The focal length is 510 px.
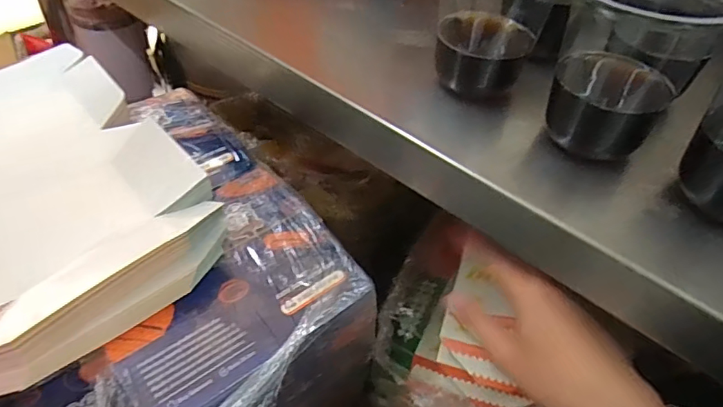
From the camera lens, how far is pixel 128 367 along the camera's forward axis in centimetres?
31.2

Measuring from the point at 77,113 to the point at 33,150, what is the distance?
0.050m

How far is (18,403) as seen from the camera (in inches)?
18.04

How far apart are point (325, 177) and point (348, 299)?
260mm

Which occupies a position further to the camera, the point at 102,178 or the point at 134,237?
the point at 102,178

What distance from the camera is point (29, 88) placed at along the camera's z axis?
0.464 meters

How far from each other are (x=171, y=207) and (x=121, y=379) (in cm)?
11.3

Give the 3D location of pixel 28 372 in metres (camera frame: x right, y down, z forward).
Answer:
(-0.189, 0.096, 0.287)

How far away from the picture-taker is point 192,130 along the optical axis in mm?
479

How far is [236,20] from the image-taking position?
603mm

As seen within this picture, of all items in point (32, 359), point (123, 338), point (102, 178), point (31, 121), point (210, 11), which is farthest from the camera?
point (210, 11)

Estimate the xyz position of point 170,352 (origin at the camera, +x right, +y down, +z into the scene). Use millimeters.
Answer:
(-123, 96, 325)

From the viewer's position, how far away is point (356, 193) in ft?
1.974

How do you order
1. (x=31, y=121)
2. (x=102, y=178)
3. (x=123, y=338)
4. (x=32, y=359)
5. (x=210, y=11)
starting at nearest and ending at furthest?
(x=32, y=359) → (x=123, y=338) → (x=102, y=178) → (x=31, y=121) → (x=210, y=11)

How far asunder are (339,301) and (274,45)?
1.193 feet

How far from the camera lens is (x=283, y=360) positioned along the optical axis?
0.338 m

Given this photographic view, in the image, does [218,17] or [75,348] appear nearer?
[75,348]

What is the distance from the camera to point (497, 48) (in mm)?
331

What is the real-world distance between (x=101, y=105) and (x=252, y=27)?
224mm

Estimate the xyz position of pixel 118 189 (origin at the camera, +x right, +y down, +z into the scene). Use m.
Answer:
(-0.180, -0.010, 0.377)

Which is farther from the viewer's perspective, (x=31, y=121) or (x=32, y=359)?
(x=31, y=121)

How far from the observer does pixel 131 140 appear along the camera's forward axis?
1.328 feet

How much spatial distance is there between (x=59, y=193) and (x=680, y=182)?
0.424 metres
